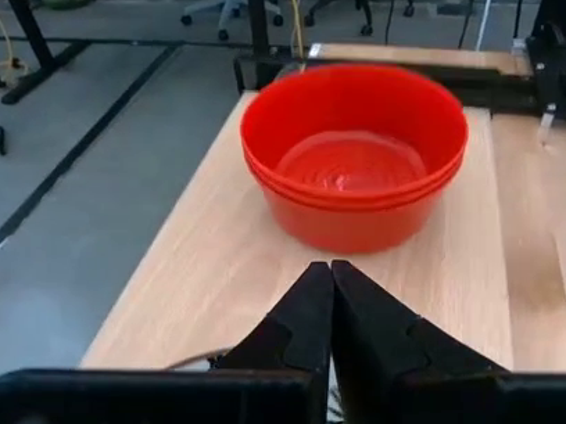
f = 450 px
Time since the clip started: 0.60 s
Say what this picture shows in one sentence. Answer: A black gripper points toward red bowls stacked on a light wooden table.
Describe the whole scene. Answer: Red bowls are stacked on a light wooden table, with the dark fingers of a gripper in the foreground. Behind them is a black frame or rail at the far end of the table. A grey floor with a dark line runs along the left, and the bases of wheeled chairs are visible in the background.
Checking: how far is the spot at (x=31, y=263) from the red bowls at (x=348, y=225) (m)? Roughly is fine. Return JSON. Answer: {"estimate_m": 1.7}
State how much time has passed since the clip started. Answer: 0.60 s
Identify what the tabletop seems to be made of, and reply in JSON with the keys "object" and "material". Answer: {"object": "tabletop", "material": "wood"}
